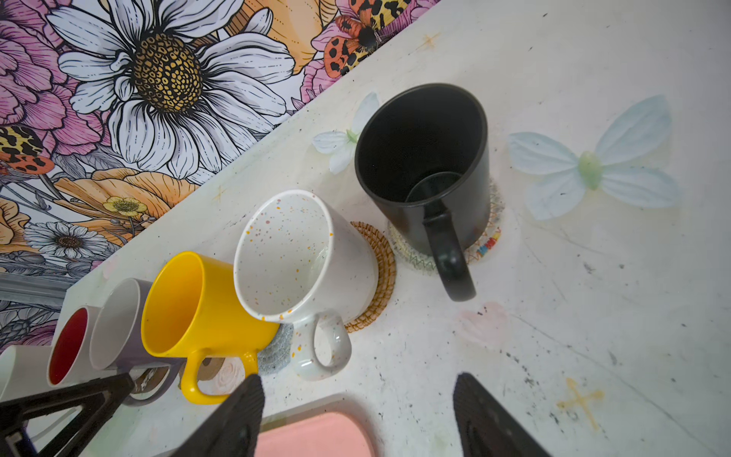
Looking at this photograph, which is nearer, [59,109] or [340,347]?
[340,347]

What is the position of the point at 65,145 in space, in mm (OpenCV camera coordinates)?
(-439, -137, 385)

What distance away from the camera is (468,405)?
81 mm

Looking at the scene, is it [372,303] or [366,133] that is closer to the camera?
[366,133]

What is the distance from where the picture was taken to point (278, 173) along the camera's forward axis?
1.232 ft

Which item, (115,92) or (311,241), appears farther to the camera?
(115,92)

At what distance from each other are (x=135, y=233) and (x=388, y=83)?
0.609m

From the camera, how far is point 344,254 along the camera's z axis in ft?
0.564

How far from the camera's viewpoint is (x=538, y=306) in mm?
185

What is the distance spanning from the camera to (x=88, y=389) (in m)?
0.196

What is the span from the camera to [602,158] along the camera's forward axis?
0.196m

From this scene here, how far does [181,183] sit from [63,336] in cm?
27.6

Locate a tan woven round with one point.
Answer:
[382,272]

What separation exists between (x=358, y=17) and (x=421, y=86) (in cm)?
27.3

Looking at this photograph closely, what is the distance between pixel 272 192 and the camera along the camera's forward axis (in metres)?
0.369

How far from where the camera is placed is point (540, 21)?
0.850 ft

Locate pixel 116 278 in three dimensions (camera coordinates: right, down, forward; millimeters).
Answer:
(-485, 67, 513)

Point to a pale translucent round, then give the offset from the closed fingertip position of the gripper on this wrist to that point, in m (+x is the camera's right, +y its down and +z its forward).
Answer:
[490,233], offset (0.110, -0.057, 0.117)

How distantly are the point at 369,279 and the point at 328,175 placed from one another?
0.168 metres
